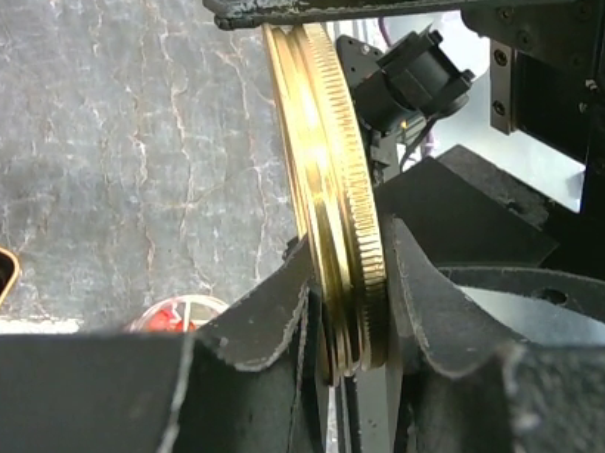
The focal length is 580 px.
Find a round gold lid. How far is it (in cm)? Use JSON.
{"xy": [331, 185], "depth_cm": 9.9}
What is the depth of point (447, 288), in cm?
9.6
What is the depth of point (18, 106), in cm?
42.3
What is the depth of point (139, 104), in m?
0.488
